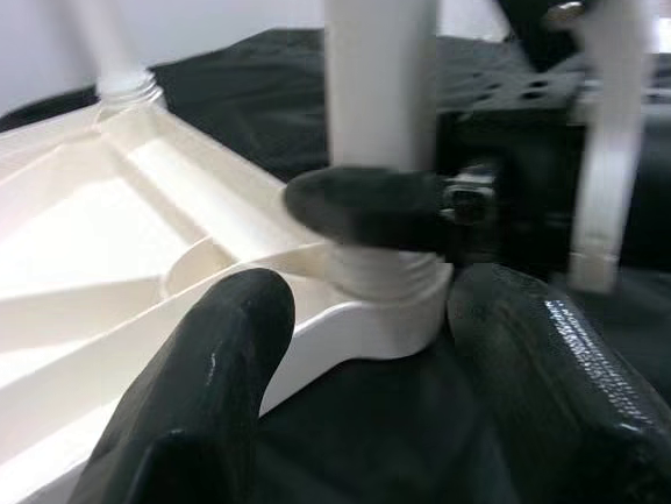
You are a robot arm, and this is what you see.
Operator: How far does the socket at pixel (393,304) lie from the point of view of this shot?
[a] 24.3 inches
[b] 7.1 inches
[c] 13.2 inches
[d] 44.8 inches
Robot: b
Operator: At what distance from the camera does the point at (257,199) appear?
[a] 10.1 inches
[b] 7.0 inches
Robot: a
Operator: What's the range from the camera to the point at (514,122)?
[a] 5.2 inches
[b] 1.5 inches
[c] 2.8 inches
Robot: a
